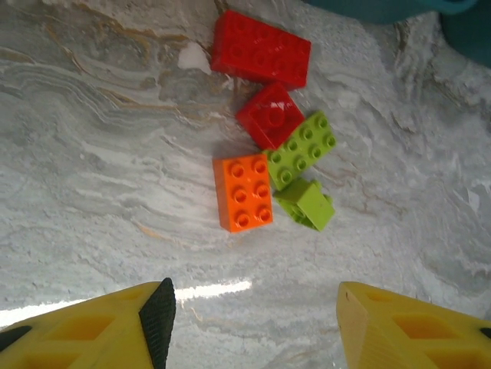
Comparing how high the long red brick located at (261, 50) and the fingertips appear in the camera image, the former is higher.
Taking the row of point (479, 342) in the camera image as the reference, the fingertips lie above it.
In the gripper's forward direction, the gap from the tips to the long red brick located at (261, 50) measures 13.7 centimeters.
